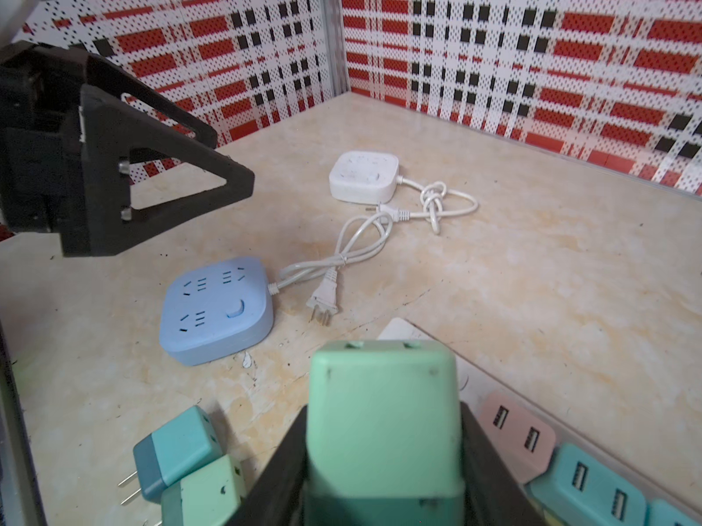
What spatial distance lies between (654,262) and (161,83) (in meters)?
0.783

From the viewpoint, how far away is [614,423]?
222mm

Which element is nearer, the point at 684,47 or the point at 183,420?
the point at 183,420

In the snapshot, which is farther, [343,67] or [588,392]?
[343,67]

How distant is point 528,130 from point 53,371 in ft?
2.507

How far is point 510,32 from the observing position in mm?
489

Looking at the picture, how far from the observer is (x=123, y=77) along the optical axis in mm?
207

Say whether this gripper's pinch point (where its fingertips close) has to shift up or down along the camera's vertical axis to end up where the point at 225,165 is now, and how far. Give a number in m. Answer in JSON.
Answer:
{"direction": "up", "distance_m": 0.101}

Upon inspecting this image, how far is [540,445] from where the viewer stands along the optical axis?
6.22 inches

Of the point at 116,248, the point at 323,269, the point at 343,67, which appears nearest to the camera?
the point at 116,248

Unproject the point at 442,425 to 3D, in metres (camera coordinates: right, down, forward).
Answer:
(0.023, 0.038, 0.073)

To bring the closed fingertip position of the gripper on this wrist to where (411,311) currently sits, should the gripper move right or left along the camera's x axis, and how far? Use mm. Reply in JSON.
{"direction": "right", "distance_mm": 57}

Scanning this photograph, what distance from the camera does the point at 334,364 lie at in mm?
77

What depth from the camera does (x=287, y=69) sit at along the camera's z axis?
691 mm

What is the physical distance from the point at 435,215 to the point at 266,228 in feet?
0.766

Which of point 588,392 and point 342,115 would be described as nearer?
point 588,392

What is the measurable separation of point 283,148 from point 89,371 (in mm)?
422

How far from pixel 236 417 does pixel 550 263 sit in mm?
364

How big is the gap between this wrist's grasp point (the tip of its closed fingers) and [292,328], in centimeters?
23.1

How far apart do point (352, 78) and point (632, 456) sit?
848 mm

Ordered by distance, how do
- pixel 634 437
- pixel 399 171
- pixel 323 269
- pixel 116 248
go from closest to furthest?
1. pixel 116 248
2. pixel 634 437
3. pixel 323 269
4. pixel 399 171

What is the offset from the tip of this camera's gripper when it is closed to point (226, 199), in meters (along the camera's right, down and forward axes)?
(-0.081, -0.085, 0.085)

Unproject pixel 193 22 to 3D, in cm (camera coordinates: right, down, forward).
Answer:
(-27.3, -39.2, 53.2)

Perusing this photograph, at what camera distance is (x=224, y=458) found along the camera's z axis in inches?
8.59

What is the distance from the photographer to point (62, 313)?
1.174 feet

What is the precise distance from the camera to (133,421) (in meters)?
0.270

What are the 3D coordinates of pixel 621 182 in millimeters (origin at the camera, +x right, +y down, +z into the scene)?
(422, -118, 422)
